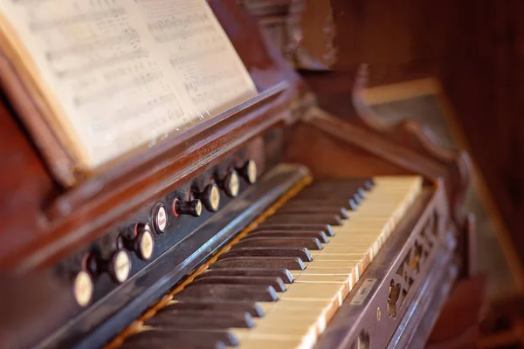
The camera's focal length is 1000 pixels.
Query: Could you tell me how long the round knob label at pixel column 83, row 288 is in the real world, in centimeters?
Result: approx. 2.8 cm
Query: What's the straight distance from the black key at pixel column 200, row 319 over to the curved wooden bracket at pixel column 417, row 145, in centimeters?
Result: approx. 52.8 cm
Query: From this vantage point, how far off is the round knob label at pixel column 83, row 288, in centimeters?
Result: approx. 77.0 cm
